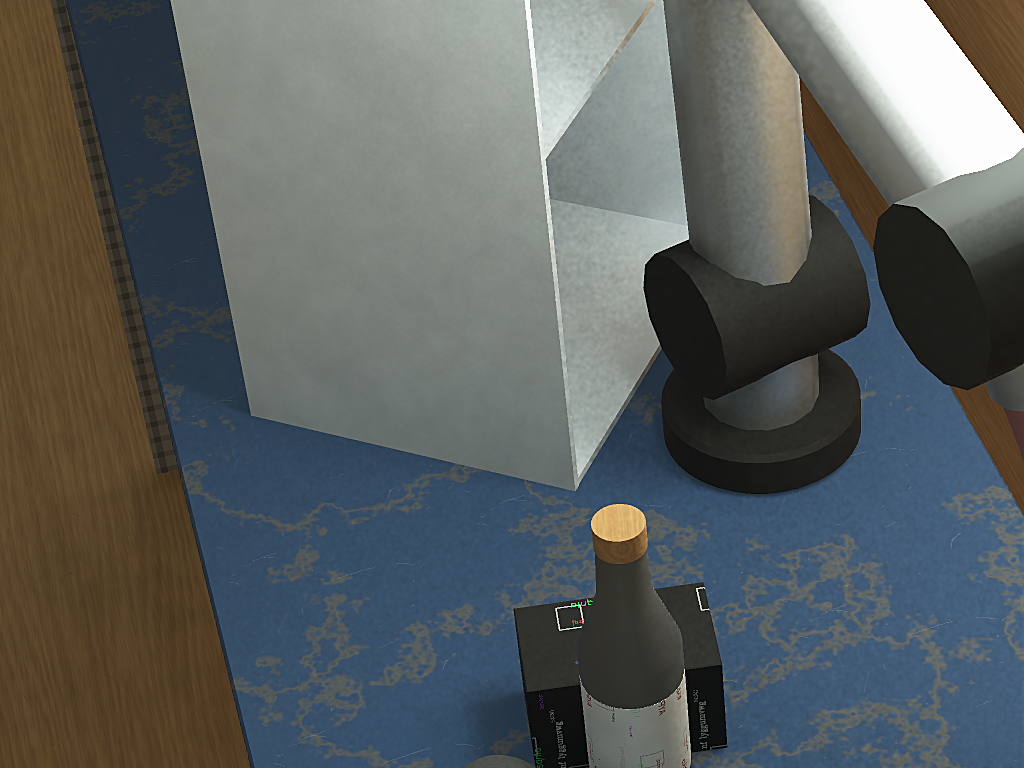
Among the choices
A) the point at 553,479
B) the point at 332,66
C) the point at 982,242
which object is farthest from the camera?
the point at 553,479

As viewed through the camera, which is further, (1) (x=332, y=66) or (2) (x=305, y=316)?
(2) (x=305, y=316)

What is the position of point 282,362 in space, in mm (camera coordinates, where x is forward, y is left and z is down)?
(2033, 157, -15)

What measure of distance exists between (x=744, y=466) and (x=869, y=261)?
0.870 feet

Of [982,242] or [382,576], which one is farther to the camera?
[382,576]

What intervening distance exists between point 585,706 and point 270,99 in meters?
0.45

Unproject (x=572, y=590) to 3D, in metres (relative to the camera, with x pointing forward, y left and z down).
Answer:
(1.920, -0.039, 0.133)

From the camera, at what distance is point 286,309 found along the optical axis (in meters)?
2.00

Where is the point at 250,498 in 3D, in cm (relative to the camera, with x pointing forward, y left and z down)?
(201.6, 17.7, 7.8)

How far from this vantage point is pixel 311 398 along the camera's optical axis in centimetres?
204.4

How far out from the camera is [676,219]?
86.36 inches

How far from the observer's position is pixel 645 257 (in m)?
2.17

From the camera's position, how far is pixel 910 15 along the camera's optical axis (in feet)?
5.21

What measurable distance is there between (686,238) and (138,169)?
1.463 feet

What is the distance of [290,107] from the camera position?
1876 millimetres

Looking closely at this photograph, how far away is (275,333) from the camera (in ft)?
6.62

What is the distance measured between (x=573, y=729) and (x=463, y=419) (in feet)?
0.95

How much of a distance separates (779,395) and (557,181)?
1.120ft

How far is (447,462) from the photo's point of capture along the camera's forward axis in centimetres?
202.6

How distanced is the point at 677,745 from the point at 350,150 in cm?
43.9

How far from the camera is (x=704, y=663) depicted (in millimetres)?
1757

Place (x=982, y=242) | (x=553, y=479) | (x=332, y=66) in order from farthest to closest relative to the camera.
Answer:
(x=553, y=479) > (x=332, y=66) > (x=982, y=242)
